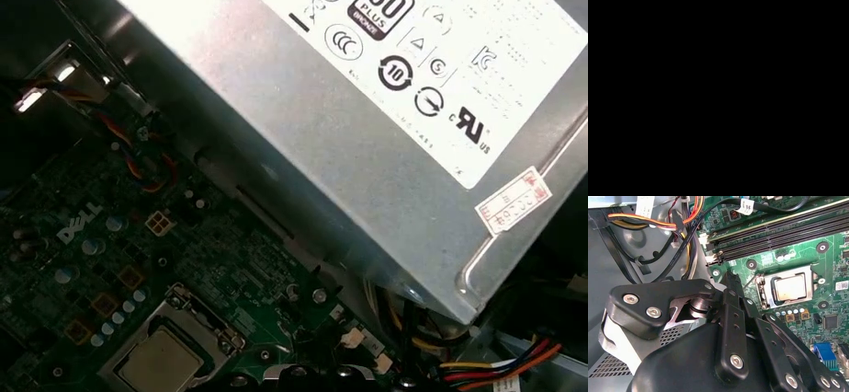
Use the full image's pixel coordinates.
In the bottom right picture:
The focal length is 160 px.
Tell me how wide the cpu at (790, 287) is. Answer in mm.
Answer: My estimate is 33 millimetres.
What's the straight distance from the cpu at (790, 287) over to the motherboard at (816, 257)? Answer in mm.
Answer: approx 43 millimetres
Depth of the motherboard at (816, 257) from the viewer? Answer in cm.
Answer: The depth is 17.6 centimetres.
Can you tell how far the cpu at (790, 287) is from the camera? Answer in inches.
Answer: The cpu at (790, 287) sits about 7.5 inches away.
